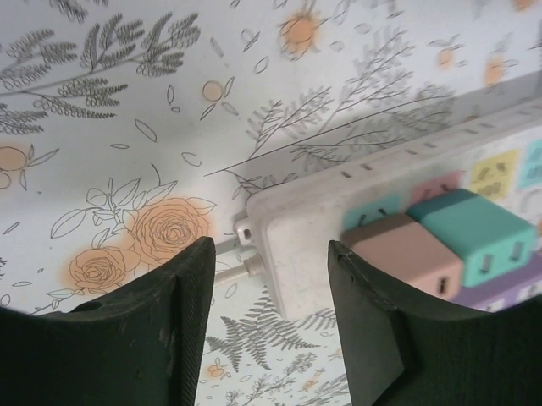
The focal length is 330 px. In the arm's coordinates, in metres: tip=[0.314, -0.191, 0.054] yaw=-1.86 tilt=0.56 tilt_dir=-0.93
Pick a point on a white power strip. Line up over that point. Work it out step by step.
White power strip: at (290, 224)
Going straight down, the gripper lands at: (259, 228)
Gap right in the picture ≈ 0.015 m
Gap up in the picture ≈ 0.002 m
Picture right, in the arm's axes = (cos(yaw), sin(yaw)) = (cos(-1.86), sin(-1.86)) = (-0.285, -0.958)
Picture up, in the arm's axes = (-sin(yaw), cos(yaw)) = (0.958, -0.285)
Move = gap right × picture right + gap up × picture up = 0.015 × (-0.285, -0.958) + 0.002 × (0.958, -0.285) = (-0.002, -0.015) m
New position = tip + move = (0.314, -0.191) + (-0.002, -0.015) = (0.312, -0.206) m
Length of the move = √((-0.002)² + (-0.015)²) = 0.015 m
Lined up already (within 0.02 m)? 0.015 < 0.02, so yes
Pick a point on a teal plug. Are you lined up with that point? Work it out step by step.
Teal plug: at (492, 240)
Going straight down, the gripper lands at: (259, 228)
Gap right in the picture ≈ 0.098 m
Gap up in the picture ≈ 0.001 m
Picture right, in the arm's axes = (cos(yaw), sin(yaw)) = (cos(-1.86), sin(-1.86)) = (-0.285, -0.958)
Picture up, in the arm's axes = (-sin(yaw), cos(yaw)) = (0.958, -0.285)
Move = gap right × picture right + gap up × picture up = 0.098 × (-0.285, -0.958) + 0.001 × (0.958, -0.285) = (-0.027, -0.094) m
New position = tip + move = (0.314, -0.191) + (-0.027, -0.094) = (0.287, -0.285) m
Length of the move = √((-0.027)² + (-0.094)²) = 0.098 m
Lined up (within 0.02 m)? 0.098 ≥ 0.02, so no
